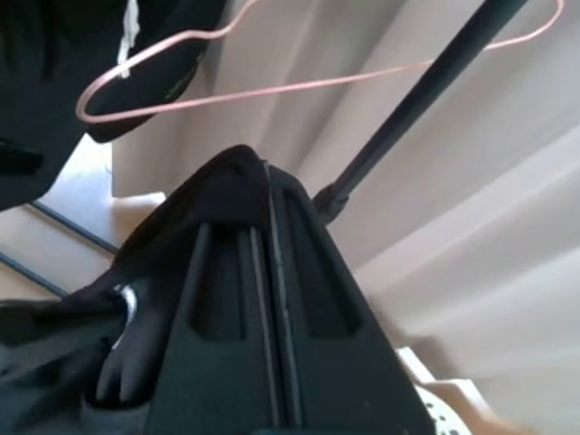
> whats closer to the camera point 470,386 or point 397,73
Return JSON.
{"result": "point 397,73"}
> Check whether point 439,78 lies at a greater depth than point 300,28. Return JSON.
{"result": false}
> checking depth order, point 39,70 or point 338,107 nearer the camera? Return JSON.
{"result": "point 39,70"}
> How much distance separates the camera from point 248,41? In mm, please. Return JSON.
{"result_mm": 759}
